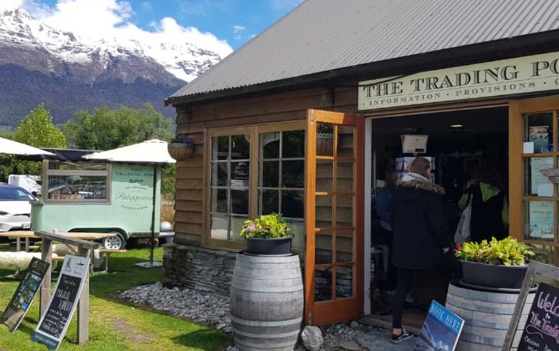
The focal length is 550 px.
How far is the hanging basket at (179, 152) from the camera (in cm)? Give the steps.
Opposite edges: (167, 149), (193, 149)
Actual span ~ 37.4 cm
Span in the image = 193 - 167 = 26 px
Distance = focal length * actual span / span in the image = 550 * 37.4 / 26 = 791.2 cm
